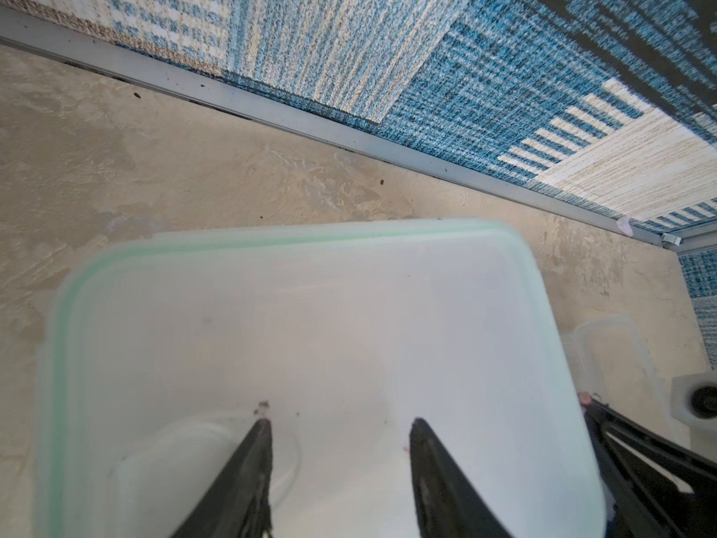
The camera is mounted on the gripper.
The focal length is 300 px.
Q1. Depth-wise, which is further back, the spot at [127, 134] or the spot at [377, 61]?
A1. spot at [377, 61]

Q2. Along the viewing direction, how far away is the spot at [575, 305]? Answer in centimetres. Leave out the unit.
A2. 34.7

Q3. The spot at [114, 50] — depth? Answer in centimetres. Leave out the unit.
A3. 16.8

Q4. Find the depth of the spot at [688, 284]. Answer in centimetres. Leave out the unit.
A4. 51.3

